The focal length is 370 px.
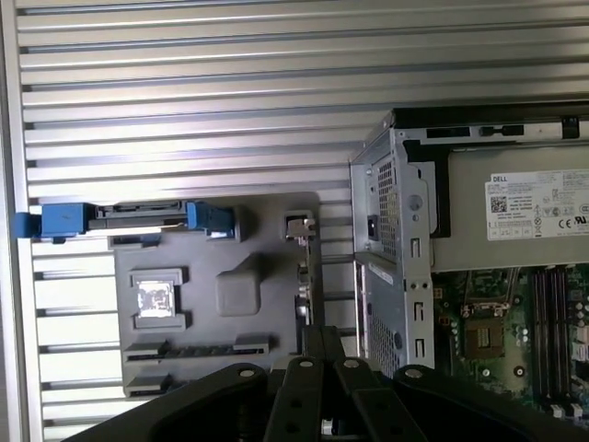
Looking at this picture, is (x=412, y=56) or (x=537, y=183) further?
(x=412, y=56)

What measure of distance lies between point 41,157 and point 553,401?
1.941 feet

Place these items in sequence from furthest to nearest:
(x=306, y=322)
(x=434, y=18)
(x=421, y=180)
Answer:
1. (x=434, y=18)
2. (x=306, y=322)
3. (x=421, y=180)

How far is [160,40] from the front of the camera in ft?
1.252

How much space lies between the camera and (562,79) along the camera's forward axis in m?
0.380

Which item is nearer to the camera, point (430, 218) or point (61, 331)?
point (430, 218)

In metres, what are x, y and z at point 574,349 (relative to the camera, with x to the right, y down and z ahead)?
(0.289, 0.129, 0.372)

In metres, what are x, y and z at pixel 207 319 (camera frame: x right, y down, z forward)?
(-0.091, 0.098, 0.379)

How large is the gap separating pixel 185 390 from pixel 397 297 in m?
0.164

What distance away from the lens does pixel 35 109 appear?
382 millimetres

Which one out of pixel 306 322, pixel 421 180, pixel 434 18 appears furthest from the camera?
pixel 434 18

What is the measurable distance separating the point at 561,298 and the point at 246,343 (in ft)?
1.070

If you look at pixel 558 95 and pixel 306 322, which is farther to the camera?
pixel 558 95

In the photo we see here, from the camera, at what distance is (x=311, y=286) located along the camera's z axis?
1.002 feet

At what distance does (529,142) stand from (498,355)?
249 mm

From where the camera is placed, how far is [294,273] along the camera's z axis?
379 millimetres

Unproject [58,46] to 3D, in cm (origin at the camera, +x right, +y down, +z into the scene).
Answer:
(-25.2, -19.0, 38.2)

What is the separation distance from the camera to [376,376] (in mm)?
111

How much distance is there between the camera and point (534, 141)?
0.726 feet

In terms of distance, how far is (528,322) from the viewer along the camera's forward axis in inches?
14.72

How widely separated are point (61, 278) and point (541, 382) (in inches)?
20.33

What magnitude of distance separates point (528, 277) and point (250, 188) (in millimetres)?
303

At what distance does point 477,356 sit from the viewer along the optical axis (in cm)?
37.4
